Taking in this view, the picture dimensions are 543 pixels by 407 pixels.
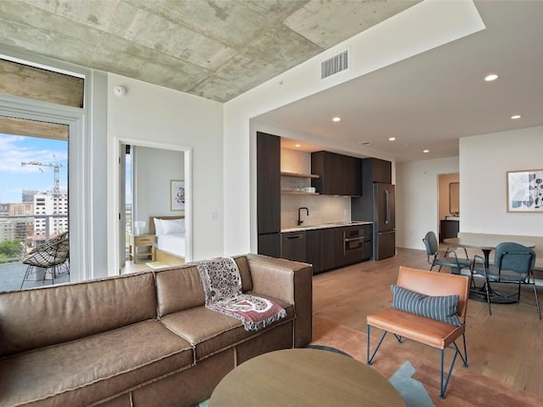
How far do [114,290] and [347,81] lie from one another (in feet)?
9.41

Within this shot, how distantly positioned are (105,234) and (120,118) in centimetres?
153

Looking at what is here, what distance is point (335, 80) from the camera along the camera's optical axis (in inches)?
119

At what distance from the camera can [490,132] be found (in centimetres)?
497

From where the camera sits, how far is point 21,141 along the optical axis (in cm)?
338

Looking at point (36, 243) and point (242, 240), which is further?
point (242, 240)

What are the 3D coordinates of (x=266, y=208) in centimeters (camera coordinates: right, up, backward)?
(-7, -8, -457)

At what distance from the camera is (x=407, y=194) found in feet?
27.7

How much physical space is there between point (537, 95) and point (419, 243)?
18.3 feet

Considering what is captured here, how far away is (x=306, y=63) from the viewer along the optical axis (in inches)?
132

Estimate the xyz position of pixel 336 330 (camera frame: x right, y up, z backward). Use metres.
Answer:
(0.69, -1.33, -2.91)

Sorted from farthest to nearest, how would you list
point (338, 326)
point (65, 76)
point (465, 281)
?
point (65, 76)
point (338, 326)
point (465, 281)

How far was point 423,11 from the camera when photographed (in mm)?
2320

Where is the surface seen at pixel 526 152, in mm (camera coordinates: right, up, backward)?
(4447, 881, -4717)

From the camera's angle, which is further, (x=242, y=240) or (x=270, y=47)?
(x=242, y=240)

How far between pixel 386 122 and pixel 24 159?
4902mm

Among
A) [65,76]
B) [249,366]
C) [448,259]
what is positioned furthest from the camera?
[448,259]

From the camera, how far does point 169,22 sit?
270 centimetres

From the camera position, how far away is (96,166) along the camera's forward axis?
12.0 feet

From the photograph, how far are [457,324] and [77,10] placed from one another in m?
4.12

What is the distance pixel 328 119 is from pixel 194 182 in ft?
7.61

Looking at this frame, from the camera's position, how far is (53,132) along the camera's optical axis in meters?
3.55
